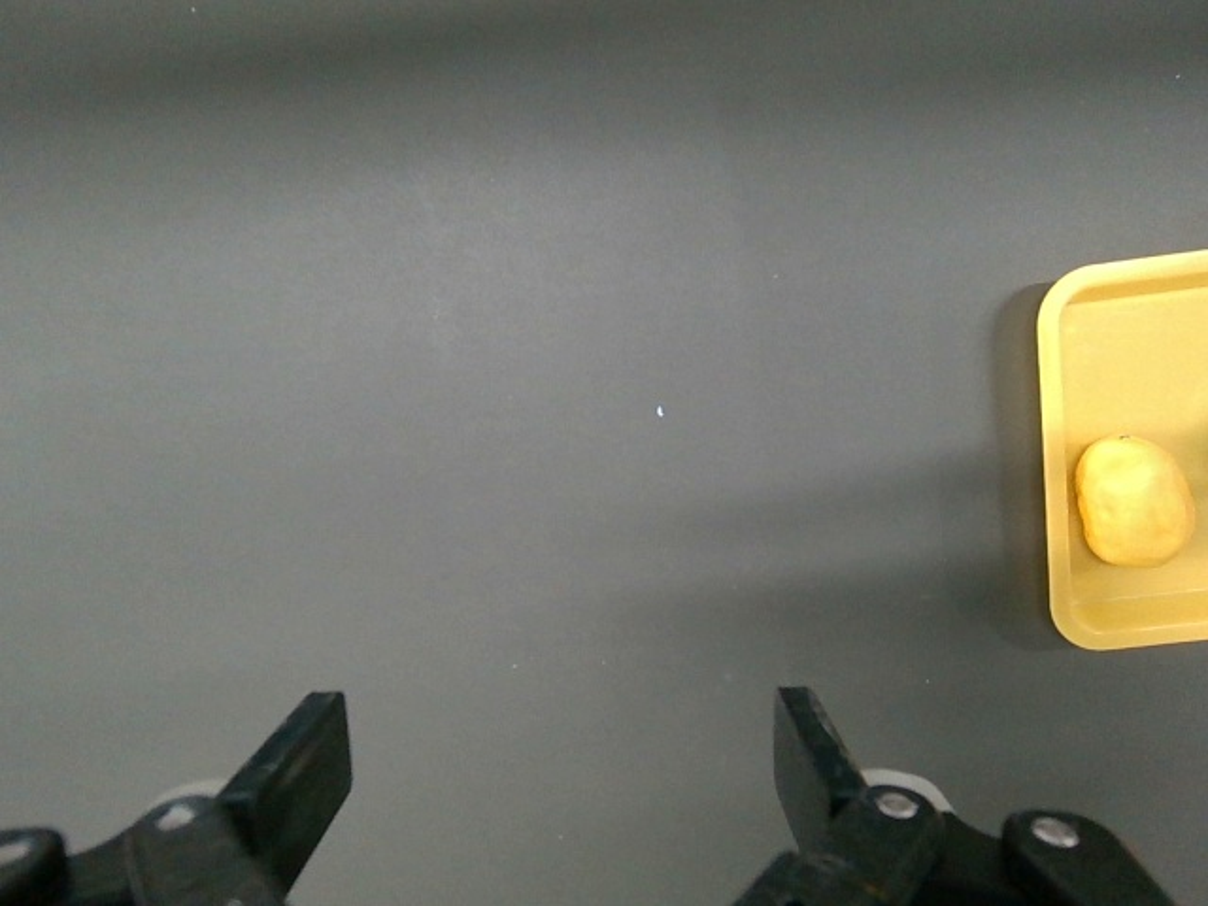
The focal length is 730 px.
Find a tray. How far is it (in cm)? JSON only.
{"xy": [1122, 325], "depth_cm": 49.6}
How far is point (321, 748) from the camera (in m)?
0.137
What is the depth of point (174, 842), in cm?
9.9
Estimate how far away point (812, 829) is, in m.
0.120
